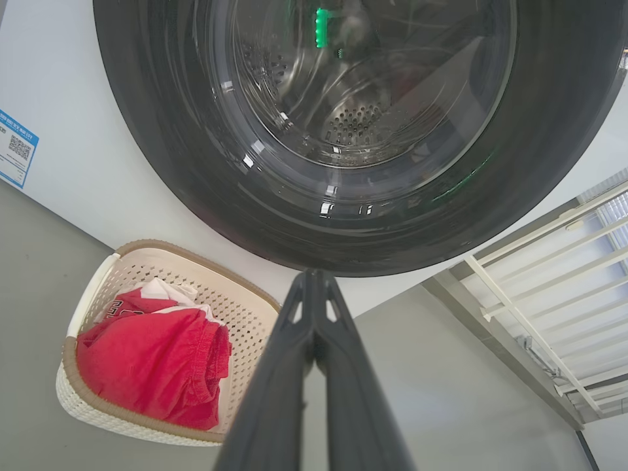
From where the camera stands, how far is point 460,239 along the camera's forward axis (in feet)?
1.245

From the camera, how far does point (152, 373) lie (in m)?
0.346

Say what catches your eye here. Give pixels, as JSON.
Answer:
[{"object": "drum", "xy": [352, 121]}]

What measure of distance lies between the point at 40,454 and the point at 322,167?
1.433 ft

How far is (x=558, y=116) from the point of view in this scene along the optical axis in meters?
0.296

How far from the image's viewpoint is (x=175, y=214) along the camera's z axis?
18.32 inches

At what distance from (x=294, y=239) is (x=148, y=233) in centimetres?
24.5

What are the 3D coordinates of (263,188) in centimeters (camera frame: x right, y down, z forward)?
(-6.5, -6.0, 40.3)

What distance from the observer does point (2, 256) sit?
1.199 feet

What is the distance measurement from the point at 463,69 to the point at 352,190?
0.179 m

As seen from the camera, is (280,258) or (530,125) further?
(280,258)

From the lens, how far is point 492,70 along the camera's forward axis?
315 mm

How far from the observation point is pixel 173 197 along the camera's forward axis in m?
0.449

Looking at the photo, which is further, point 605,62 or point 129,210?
point 129,210

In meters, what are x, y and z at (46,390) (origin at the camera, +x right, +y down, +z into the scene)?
(-0.294, 0.171, 0.343)

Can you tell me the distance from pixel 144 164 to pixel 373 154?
1.002 feet

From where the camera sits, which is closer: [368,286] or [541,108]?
[541,108]

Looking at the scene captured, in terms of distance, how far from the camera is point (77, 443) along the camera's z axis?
341 millimetres
